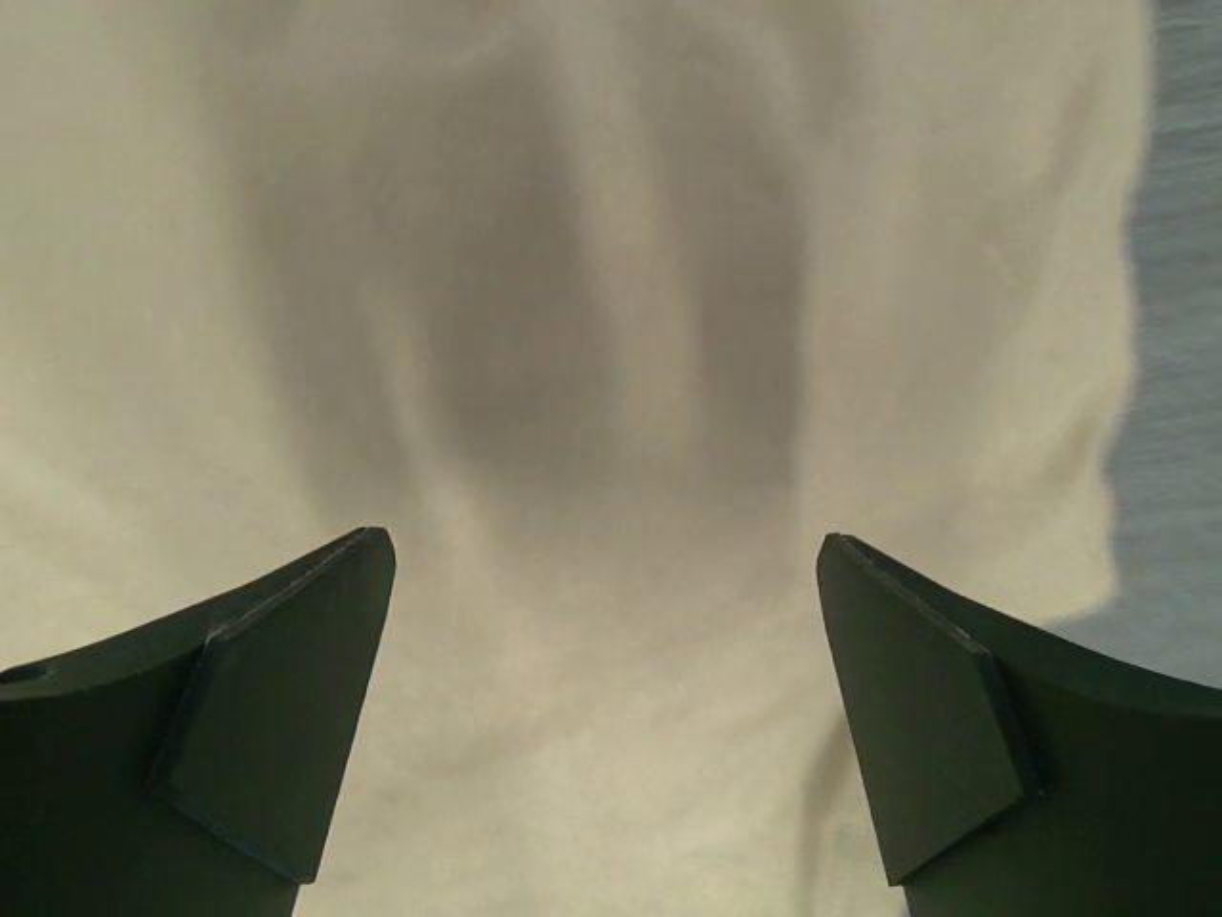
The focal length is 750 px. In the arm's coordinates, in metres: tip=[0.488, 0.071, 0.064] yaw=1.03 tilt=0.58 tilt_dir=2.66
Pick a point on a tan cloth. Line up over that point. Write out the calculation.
Tan cloth: at (608, 297)
Spot straight below the gripper: (610, 472)
Offset right in the image ≈ -0.001 m
Offset up in the image ≈ 0.045 m
Image right, in the arm's axes = (cos(yaw), sin(yaw)) = (cos(1.03), sin(1.03)) = (0.515, 0.857)
Image up, in the arm's axes = (-sin(yaw), cos(yaw)) = (-0.857, 0.515)
Move = offset right × image right + offset up × image up = -0.001 × (0.515, 0.857) + 0.045 × (-0.857, 0.515) = (-0.039, 0.022) m
Goal = tip + move = (0.488, 0.071) + (-0.039, 0.022) = (0.449, 0.093) m
Distance to move = √((-0.039)² + 0.022²) = 0.045 m
Already lined up (within 0.02 m)? 0.045 ≥ 0.02, so no
